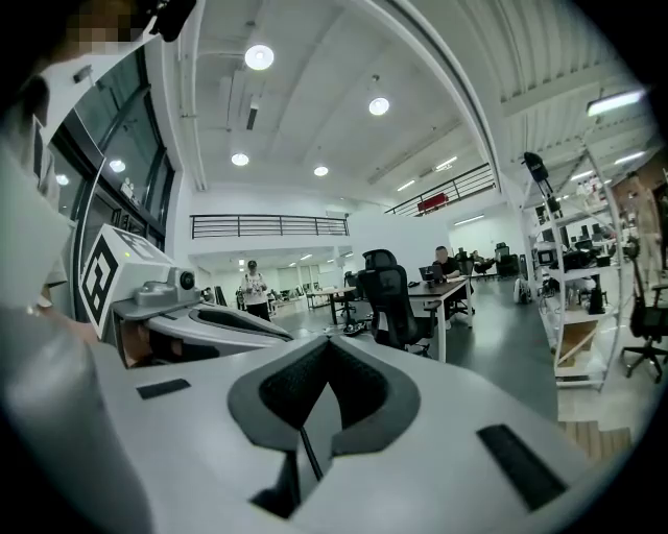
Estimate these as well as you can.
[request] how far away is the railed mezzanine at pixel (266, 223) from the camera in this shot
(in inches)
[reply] 221.1 inches
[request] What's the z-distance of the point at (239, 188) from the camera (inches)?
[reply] 207.1 inches
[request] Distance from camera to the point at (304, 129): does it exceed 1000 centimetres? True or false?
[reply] false
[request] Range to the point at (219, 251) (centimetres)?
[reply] 453.0 centimetres
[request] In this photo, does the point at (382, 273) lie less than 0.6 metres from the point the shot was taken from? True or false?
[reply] false
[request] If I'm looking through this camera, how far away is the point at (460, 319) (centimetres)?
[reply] 209.6 centimetres
